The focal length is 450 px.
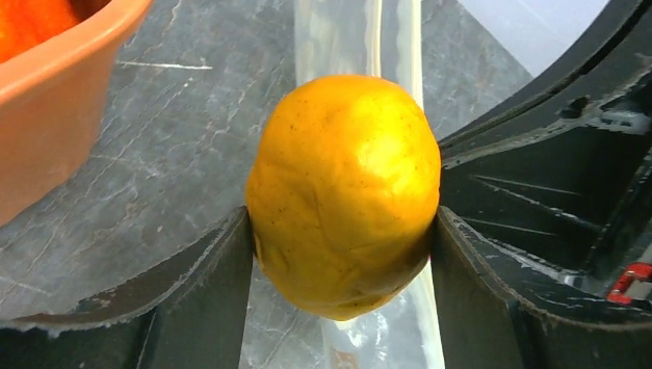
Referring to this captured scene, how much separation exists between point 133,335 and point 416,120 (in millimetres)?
85

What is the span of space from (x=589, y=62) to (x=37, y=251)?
0.289 m

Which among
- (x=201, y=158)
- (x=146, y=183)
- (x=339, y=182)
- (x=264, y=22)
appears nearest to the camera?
(x=339, y=182)

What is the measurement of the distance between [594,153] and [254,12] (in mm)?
336

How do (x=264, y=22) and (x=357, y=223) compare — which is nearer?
(x=357, y=223)

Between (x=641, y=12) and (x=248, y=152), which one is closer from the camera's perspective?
(x=641, y=12)

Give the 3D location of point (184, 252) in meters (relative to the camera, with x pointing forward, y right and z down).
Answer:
(0.107, -0.033, 0.016)

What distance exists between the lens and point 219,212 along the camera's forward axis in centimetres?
31.8

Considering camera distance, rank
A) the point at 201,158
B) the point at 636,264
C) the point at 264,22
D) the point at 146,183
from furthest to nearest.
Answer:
the point at 264,22, the point at 201,158, the point at 146,183, the point at 636,264

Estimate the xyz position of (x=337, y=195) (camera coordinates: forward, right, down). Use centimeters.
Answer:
(11.1, 0.3, 0.3)

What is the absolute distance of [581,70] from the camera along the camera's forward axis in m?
0.142

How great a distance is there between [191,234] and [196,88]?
0.115 metres

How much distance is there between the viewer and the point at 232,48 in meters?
0.375

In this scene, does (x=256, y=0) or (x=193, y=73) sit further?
(x=256, y=0)

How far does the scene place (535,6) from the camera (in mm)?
545

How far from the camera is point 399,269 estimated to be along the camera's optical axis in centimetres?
12.7

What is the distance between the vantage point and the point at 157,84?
0.334 meters

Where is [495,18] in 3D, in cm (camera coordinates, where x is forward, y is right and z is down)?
(57.3, 22.5, -22.0)

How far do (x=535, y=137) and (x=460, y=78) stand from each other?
0.382m

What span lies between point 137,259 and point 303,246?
0.198 meters

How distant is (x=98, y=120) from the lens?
0.798 ft

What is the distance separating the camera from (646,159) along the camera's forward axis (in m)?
0.127

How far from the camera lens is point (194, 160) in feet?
1.064
